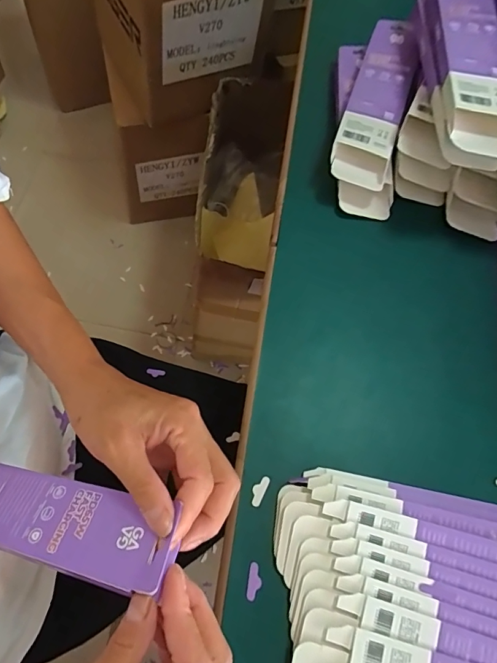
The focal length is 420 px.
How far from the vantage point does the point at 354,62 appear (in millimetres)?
497

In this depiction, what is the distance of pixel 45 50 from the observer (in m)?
1.287

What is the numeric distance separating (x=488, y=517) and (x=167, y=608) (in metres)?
0.223

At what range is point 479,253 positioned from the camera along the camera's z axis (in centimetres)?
42.4

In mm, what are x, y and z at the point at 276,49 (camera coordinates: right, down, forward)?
(46, -744, 1165)

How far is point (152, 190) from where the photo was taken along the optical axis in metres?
1.164

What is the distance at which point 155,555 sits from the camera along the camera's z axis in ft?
0.703

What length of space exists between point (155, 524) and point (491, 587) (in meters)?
0.213

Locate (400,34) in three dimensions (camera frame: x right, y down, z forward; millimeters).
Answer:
(144, -308, 487)

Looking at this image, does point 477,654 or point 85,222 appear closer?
point 477,654

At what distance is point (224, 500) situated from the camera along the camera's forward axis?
250mm

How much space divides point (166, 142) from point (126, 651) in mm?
1080

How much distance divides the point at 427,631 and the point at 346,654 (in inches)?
1.97

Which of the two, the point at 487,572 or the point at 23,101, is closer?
the point at 487,572

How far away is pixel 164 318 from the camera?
3.781 feet

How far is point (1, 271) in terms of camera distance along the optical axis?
0.925ft

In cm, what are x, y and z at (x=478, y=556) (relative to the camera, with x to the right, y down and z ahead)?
(13.6, 14.3, 29.4)

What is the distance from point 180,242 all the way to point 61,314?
0.984 metres

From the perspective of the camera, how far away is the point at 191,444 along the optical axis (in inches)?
9.53

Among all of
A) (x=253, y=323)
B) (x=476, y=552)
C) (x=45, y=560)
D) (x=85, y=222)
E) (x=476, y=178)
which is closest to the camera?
(x=45, y=560)

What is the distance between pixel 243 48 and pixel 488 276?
77.9 centimetres

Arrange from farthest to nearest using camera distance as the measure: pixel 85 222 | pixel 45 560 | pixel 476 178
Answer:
pixel 85 222
pixel 476 178
pixel 45 560

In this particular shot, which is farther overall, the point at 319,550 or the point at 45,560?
the point at 319,550
